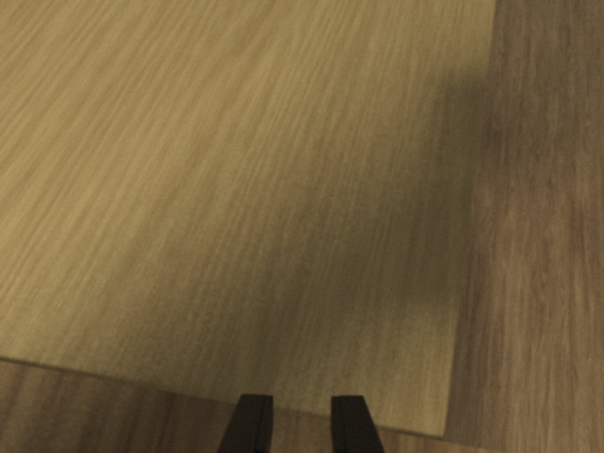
### Say the move that gets the fingers lined up with the surface at 15,127. Use mm. No need to be exact. Digits only. Positive means right and up.
[-135, +81]

### If we only count the gripper's forward direction, how far is the surface at 66,386 from the fingertips? Use mm. No need to be exact. Digits only.
50

### In your own frame, how far and which ways do you need to move to touch the surface at 205,429? Use mm. No need to be exact. Digits only. Count right and up and forward as positive.
[-38, -39, +52]

### Sideways adjustment for the surface at 66,386? Use mm. No need to be exact. Digits only. Count right as positive.
-90

### How far away does the surface at 15,127 sit from the point where this was shot? Use mm. No need to be exact. Digits only.
203

